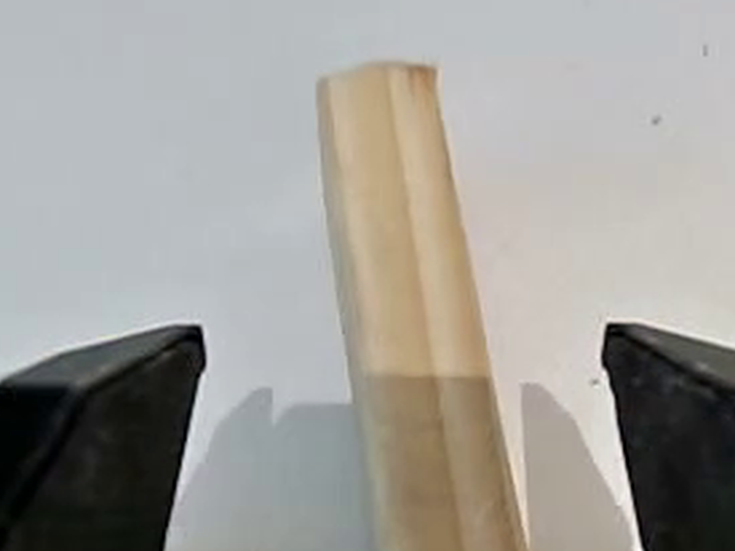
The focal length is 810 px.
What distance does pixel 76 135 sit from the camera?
0.176 m

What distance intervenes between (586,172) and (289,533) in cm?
8.6

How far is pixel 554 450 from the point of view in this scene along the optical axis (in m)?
0.139

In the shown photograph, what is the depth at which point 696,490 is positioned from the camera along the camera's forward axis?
0.074m

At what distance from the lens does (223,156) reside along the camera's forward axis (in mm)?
168

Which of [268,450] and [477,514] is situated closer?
[477,514]

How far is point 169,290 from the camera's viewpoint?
161 mm

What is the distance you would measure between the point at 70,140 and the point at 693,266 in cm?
12.9

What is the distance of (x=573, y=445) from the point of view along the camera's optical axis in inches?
5.45

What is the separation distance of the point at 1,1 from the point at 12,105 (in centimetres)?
2.8

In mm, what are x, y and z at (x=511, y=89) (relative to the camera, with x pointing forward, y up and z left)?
(162, 37, -29)

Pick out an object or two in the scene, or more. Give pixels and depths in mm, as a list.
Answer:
- wooden leg (420, 279): 114 mm

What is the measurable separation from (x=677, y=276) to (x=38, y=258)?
12.6cm

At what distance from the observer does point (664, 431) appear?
0.083 meters

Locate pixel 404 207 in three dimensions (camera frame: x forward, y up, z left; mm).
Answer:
(118, 10, -6)

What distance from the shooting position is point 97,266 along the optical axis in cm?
16.5

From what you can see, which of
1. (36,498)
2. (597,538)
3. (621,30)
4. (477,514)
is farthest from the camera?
(621,30)

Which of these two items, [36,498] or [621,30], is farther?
[621,30]
